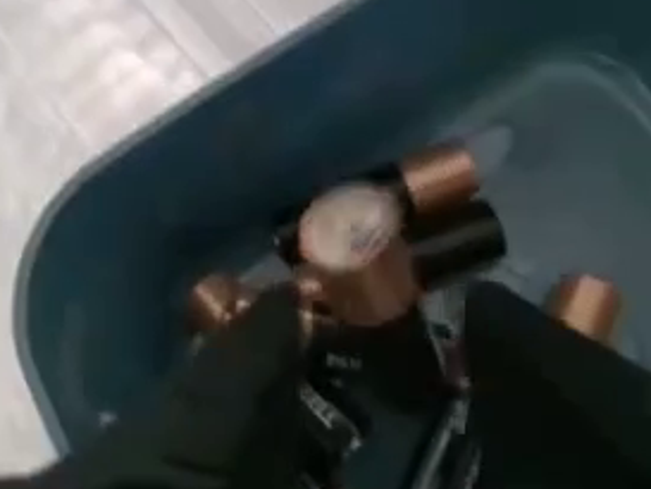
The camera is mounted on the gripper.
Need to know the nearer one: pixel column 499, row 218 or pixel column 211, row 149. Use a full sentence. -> Of pixel column 499, row 218 and pixel column 211, row 149, the lower depth value goes to pixel column 211, row 149.
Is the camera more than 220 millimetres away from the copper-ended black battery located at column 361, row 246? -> no
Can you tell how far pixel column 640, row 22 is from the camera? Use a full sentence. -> Looking through the camera, pixel column 640, row 22 is about 180 millimetres away.
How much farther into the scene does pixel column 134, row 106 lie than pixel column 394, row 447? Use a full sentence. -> From the viewpoint, pixel column 134, row 106 is farther than pixel column 394, row 447 by approximately 33 millimetres.
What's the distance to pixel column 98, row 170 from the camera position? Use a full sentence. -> The distance between the lens and pixel column 98, row 170 is 135 millimetres.
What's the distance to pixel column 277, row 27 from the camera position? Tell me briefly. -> Pixel column 277, row 27 sits 211 millimetres from the camera.
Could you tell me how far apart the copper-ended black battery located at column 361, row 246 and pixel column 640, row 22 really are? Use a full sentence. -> The vector from the copper-ended black battery located at column 361, row 246 to pixel column 640, row 22 has a length of 89 millimetres.
